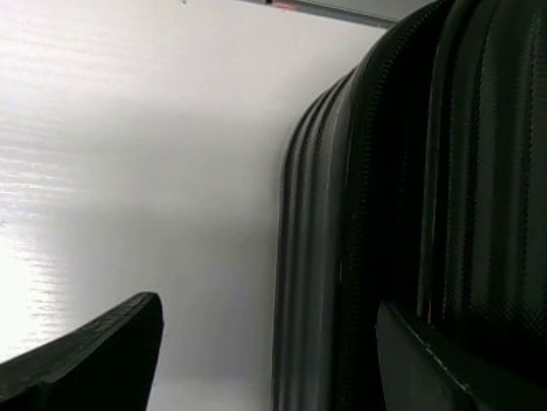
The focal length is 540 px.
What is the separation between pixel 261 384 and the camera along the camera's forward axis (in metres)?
0.270

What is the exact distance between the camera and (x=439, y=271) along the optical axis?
0.461 feet

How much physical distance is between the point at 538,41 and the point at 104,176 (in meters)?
0.195

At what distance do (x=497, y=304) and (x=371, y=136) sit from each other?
0.176 ft

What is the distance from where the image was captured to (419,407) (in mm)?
97

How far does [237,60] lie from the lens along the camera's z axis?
0.278m

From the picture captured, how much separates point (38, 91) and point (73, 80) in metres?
0.016

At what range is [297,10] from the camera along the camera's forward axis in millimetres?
295

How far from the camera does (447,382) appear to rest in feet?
0.273

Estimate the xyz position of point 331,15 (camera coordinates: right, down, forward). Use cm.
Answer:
(3.2, -10.3, 30.2)

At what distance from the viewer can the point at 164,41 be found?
0.267 m

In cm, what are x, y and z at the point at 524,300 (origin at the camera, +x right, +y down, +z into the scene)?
(5.5, 2.1, 11.4)

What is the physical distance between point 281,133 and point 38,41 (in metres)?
0.120

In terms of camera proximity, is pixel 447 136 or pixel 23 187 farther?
pixel 23 187

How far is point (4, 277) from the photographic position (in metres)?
0.239

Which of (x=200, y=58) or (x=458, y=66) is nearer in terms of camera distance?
(x=458, y=66)

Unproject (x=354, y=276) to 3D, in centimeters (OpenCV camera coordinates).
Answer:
(2.2, 1.9, 14.2)

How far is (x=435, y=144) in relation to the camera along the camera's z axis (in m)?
0.145

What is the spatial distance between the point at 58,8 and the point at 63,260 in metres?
0.115

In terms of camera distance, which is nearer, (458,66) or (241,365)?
(458,66)

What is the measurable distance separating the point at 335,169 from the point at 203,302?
0.133 metres
